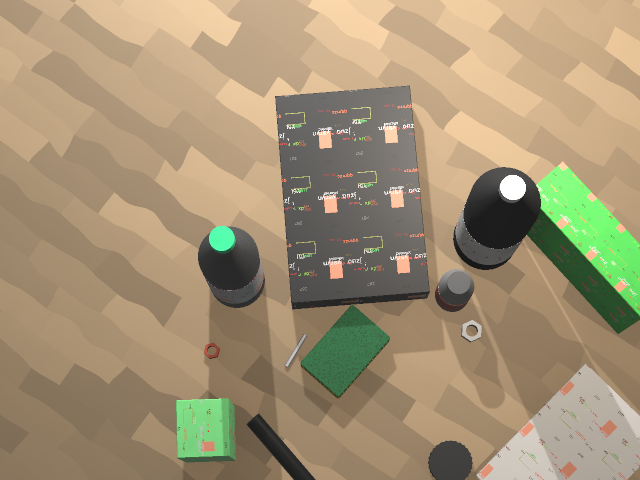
How much distance separates the camera from the sponge near (x=345, y=351) in metres?
=> About 1.97 m
What's the distance to the spot at (x=600, y=213) from the camera position in metres?
=> About 1.88 m
What distance separates the spot at (x=485, y=411) from the camera in metres?
=> About 1.98 m
What's the depth of the bottle near (x=454, y=290) in this frame in metres?
=> About 1.91 m
How far back from the lens is the box near (x=351, y=197) in metres?
=> About 1.98 m
distance from camera to the spot at (x=517, y=435) in metres?
=> About 1.96 m
How far away from the viewer does the spot at (x=587, y=36) sit in metres?
=> About 2.08 m
